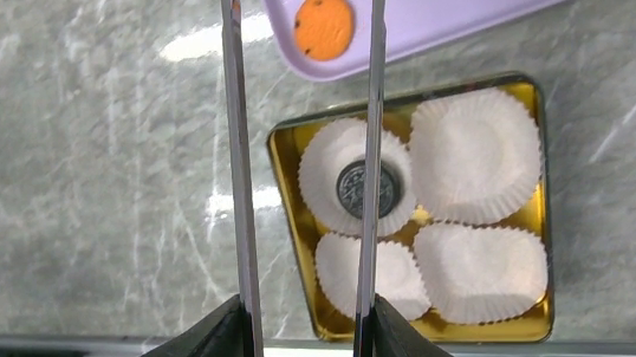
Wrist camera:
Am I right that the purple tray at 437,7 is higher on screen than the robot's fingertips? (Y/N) Y.
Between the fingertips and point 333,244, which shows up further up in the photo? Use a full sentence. In the photo, point 333,244 appears further up.
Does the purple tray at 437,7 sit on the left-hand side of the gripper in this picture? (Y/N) N.
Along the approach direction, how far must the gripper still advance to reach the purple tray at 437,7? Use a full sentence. In the pointing direction, the distance still to close between the jaws and the purple tray at 437,7 is 222 millimetres.
